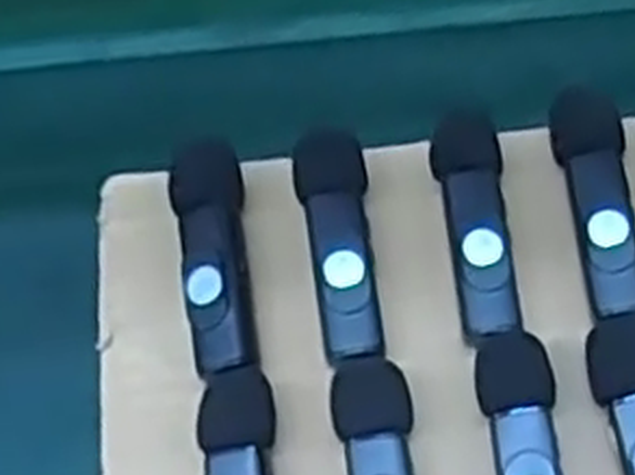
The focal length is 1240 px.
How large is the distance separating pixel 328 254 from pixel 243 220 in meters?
0.030

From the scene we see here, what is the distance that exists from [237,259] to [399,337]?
0.150 ft

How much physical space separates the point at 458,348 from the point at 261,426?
53 millimetres

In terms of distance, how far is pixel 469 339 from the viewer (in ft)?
1.013

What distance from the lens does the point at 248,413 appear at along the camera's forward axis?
0.305 meters

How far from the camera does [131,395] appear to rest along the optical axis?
0.324 m

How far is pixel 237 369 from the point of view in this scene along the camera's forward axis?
0.311m

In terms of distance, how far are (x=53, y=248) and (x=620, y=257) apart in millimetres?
165

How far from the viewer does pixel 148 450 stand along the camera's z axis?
1.042 feet

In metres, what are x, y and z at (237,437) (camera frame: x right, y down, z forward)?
(-0.019, 0.048, 0.302)

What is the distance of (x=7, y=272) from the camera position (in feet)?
1.211

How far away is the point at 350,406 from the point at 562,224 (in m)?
0.072

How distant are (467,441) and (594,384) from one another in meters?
0.035

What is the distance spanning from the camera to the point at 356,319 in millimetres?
313

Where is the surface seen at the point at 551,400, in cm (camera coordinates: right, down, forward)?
(5.7, 3.9, 29.7)

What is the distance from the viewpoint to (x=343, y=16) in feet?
1.365

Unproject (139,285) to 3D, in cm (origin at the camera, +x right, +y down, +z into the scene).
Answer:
(-4.7, 1.3, 33.7)

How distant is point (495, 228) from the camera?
0.314 meters
